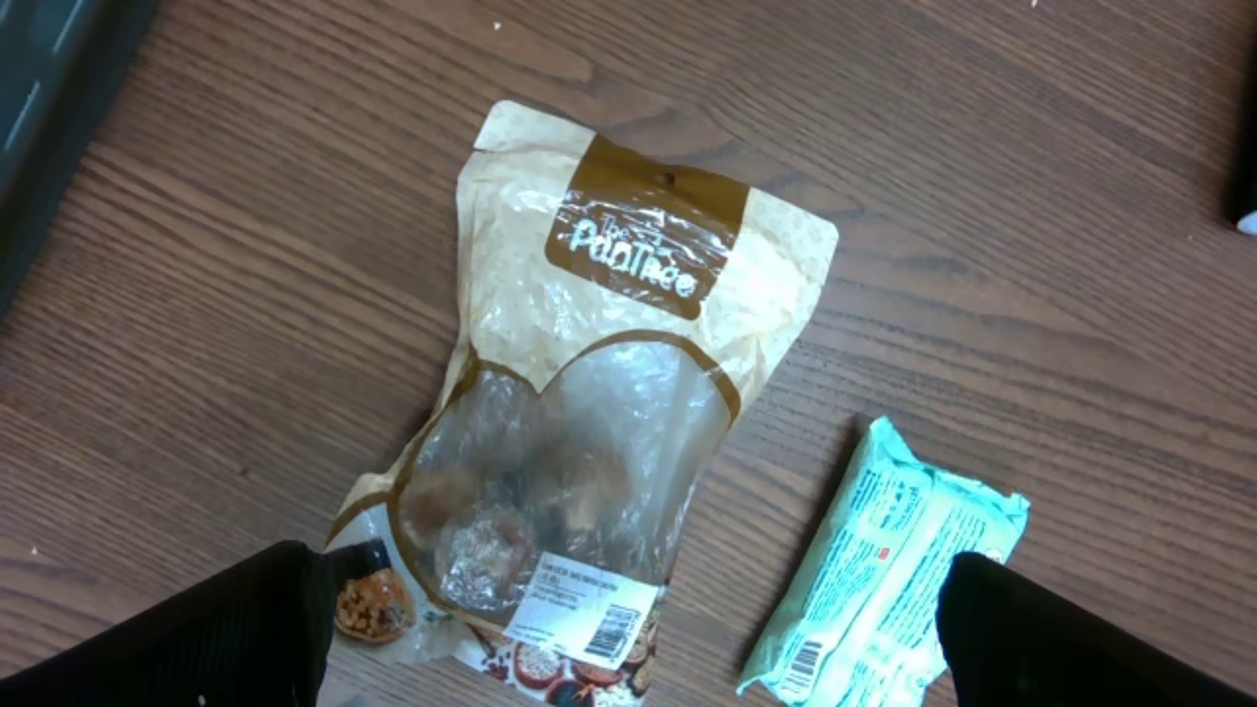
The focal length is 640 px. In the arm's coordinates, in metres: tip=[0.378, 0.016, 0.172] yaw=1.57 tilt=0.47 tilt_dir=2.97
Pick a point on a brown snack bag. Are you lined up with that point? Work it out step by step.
Brown snack bag: at (588, 393)
Spot straight below the gripper: (594, 447)
Offset right in the image ≈ -0.002 m
Offset up in the image ≈ 0.020 m
Image right, in the arm's axes = (cos(yaw), sin(yaw)) = (cos(1.57), sin(1.57)) = (0.001, 1.000)
Image up, in the arm's axes = (-sin(yaw), cos(yaw)) = (-1.000, 0.001)
Move = offset right * image right + offset up * image up = -0.002 * (0.001, 1.000) + 0.020 * (-1.000, 0.001) = (-0.020, -0.002) m
Target = tip + move = (0.378, 0.016) + (-0.020, -0.002) = (0.358, 0.014) m
Distance to move = sqrt((-0.020)^2 + (-0.002)^2) = 0.02010 m
Lined up (within 0.02 m)? 0.02010 >= 0.02, so no
